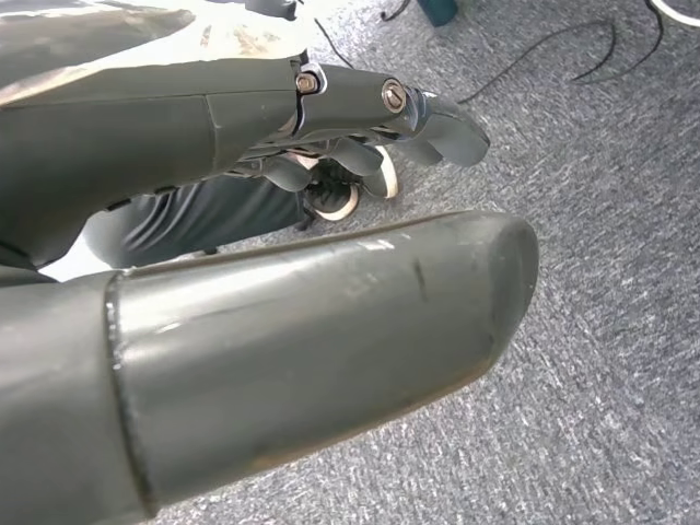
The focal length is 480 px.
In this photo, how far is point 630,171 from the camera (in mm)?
677

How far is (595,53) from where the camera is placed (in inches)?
32.03

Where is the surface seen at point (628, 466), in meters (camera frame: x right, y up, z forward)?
(0.311, -0.228, 0.518)

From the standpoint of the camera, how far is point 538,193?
74.7cm

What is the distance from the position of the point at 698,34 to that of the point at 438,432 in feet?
2.377

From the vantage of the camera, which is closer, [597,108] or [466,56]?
[597,108]

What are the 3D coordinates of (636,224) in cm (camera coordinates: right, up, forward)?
(39.1, 5.1, 63.8)

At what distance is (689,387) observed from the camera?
0.520 metres

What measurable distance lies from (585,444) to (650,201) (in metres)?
0.340

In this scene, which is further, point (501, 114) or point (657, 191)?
point (501, 114)

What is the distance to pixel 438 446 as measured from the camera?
65.1 cm

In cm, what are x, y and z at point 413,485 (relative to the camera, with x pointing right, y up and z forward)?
(8.8, -30.6, 64.4)

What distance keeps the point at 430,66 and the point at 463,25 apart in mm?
119

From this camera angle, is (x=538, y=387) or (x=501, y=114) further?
(x=501, y=114)

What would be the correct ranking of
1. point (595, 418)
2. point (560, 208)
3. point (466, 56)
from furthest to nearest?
point (466, 56), point (560, 208), point (595, 418)

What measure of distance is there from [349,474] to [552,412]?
0.310m

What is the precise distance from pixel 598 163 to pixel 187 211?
699 millimetres

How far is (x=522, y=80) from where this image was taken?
2.892 feet

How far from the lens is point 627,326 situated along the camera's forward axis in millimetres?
585

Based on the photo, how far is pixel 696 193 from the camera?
612mm

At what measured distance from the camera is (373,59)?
1193 millimetres

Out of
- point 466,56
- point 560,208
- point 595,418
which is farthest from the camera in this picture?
point 466,56

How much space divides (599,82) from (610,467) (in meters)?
0.602
